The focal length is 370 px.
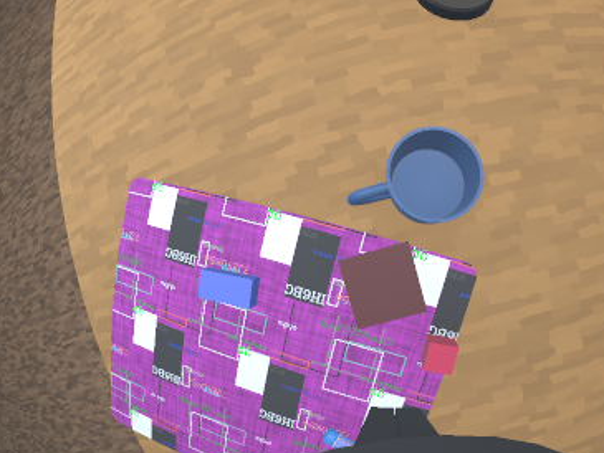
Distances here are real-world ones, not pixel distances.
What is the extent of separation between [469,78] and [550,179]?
0.131 m

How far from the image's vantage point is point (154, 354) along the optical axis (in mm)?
420

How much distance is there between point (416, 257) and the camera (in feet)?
1.123

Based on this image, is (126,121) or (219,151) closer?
(219,151)

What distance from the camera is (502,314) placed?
320 mm

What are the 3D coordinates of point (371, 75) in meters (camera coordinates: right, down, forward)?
(0.065, -0.158, 0.357)

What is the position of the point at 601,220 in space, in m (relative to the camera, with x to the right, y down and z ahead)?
(0.304, -0.020, 0.293)

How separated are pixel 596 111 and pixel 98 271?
2.052ft

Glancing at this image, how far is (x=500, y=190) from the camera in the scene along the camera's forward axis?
0.323 m

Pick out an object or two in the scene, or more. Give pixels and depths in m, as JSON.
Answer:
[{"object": "mug", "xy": [429, 177], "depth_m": 0.337}, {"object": "block", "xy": [439, 354], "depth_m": 0.308}, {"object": "tile", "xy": [383, 285], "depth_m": 0.345}]

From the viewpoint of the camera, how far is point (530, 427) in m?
0.306

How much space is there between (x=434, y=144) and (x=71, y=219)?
1.538 feet

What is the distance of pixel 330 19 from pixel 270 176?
18.8cm

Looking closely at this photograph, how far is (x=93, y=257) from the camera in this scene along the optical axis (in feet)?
1.467

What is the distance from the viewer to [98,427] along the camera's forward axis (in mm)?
1438

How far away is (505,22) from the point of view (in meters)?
0.320
